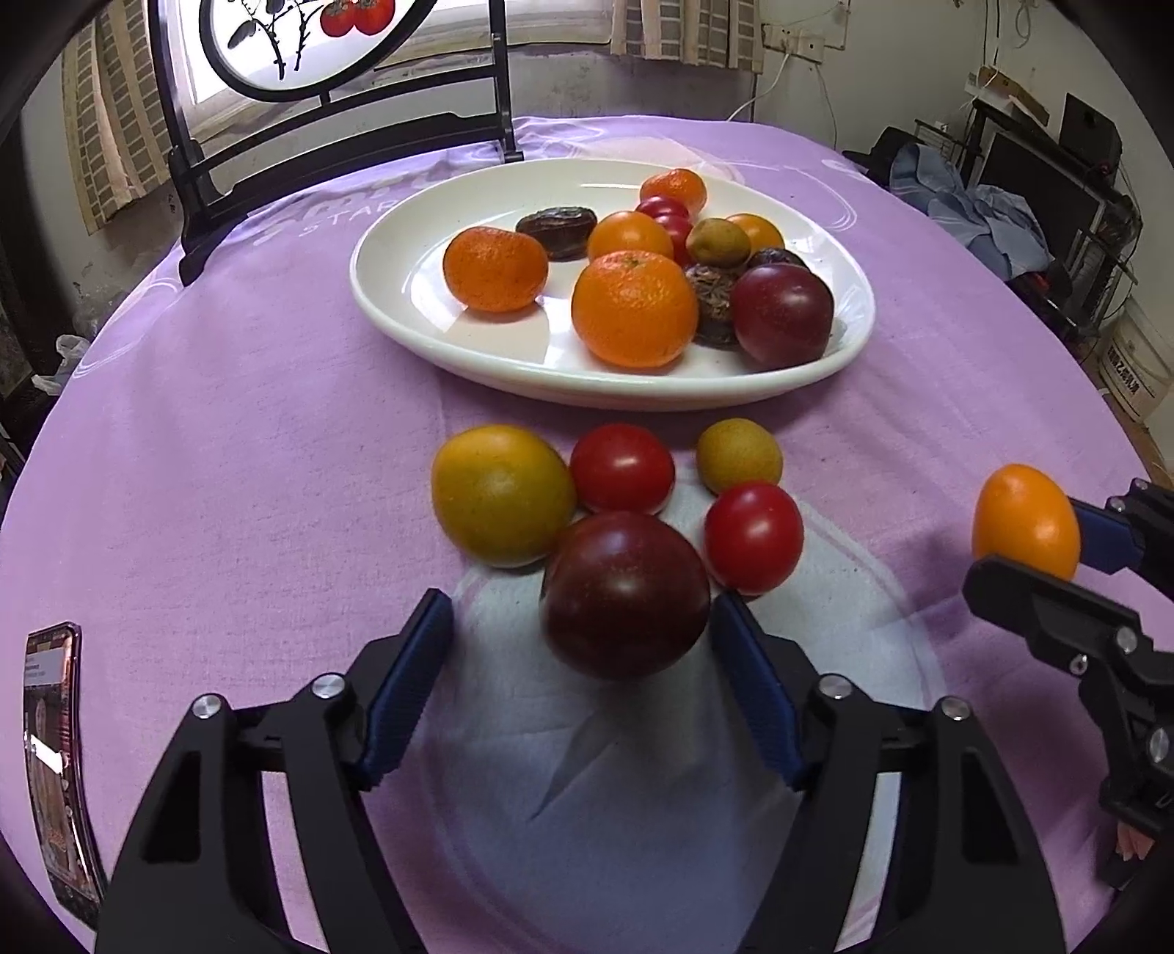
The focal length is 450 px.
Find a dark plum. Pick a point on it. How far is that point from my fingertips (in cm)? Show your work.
Where the fingertips would meet: pixel (579, 600), depth: about 13.1 cm
Dark plum: pixel (624, 595), depth: about 8.9 cm
Forward = object depth - fingertip depth = 8.9 - 13.1 = -4.2 cm
Right of the fingertips: about 0.9 cm
Down from the fingertips: about -1.2 cm
Total distance = sqrt(forward^2 + right^2 + down^2) = sqrt((-4.2)^2 + 0.9^2 + (-1.2)^2) = 4.5 cm
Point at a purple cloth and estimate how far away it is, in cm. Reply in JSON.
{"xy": [221, 456], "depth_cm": 15.1}
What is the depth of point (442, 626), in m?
0.11
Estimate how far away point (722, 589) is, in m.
0.12
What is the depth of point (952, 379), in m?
0.18
